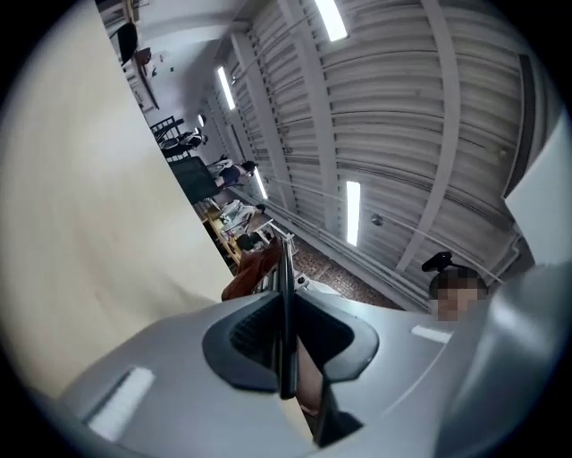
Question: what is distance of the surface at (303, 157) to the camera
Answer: About 2978 millimetres.

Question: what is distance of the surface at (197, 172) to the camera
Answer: About 1087 millimetres.

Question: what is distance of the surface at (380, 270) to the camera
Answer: About 2314 millimetres.

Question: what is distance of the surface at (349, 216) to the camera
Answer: About 2050 millimetres.

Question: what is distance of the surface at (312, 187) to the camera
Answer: About 3366 millimetres.

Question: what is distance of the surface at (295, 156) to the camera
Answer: About 3173 millimetres.

